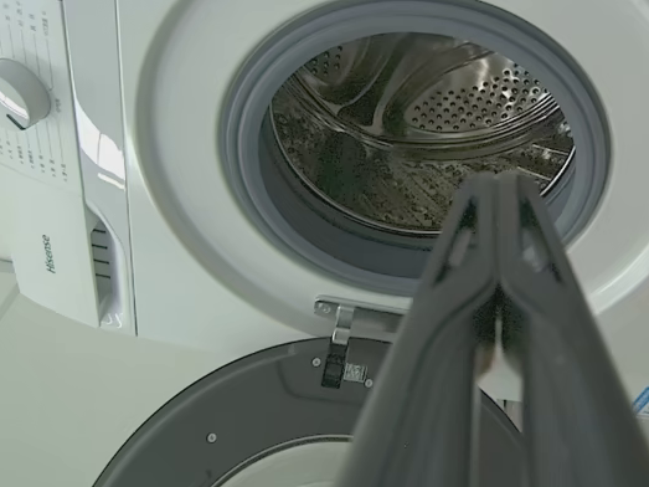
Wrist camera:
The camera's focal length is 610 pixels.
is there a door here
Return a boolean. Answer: True
